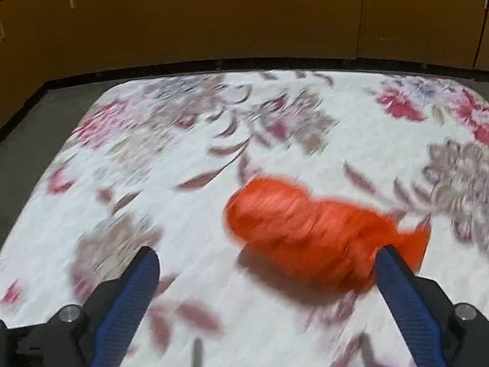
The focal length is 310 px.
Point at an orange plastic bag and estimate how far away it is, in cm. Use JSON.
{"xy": [326, 242], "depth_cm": 14.9}
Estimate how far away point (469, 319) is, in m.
0.065
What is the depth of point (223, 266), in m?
0.189
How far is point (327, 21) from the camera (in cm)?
140.8
